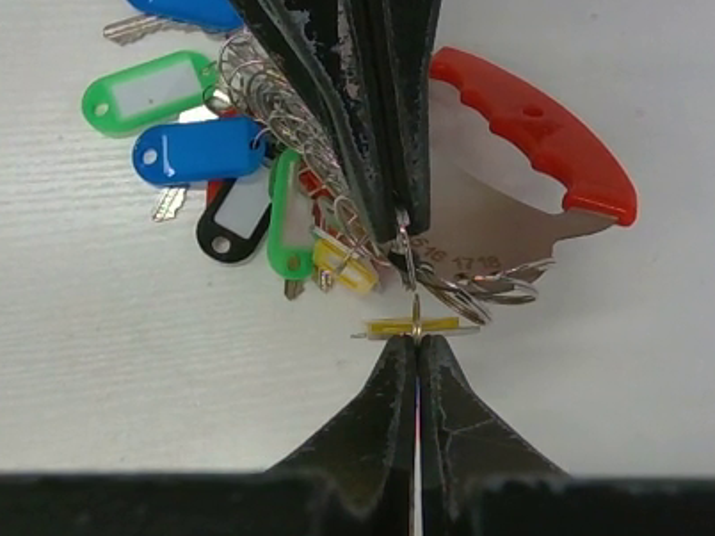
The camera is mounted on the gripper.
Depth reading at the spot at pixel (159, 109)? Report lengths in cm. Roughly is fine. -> 26
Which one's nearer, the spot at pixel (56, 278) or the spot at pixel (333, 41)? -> spot at pixel (333, 41)
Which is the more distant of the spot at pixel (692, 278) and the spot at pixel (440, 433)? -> spot at pixel (692, 278)
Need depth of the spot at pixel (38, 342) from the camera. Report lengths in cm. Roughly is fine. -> 25
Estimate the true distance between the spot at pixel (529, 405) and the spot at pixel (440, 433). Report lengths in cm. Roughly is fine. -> 18
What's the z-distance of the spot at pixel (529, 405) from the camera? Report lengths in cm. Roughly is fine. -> 26
